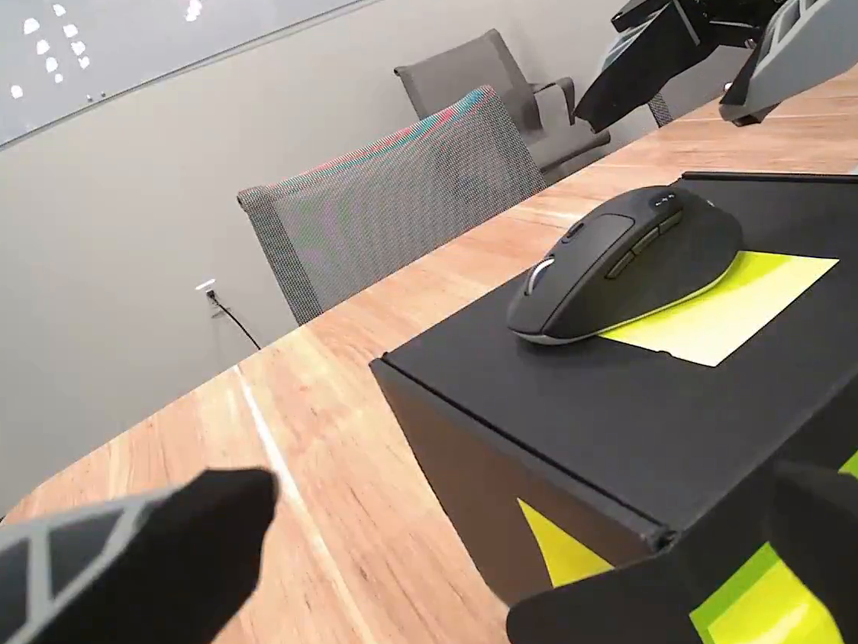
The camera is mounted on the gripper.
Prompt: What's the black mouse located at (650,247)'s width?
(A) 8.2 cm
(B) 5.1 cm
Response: (B)

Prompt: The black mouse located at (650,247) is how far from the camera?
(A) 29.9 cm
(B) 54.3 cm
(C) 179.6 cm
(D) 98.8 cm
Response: (A)

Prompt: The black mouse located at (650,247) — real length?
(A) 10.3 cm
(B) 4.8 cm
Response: (A)

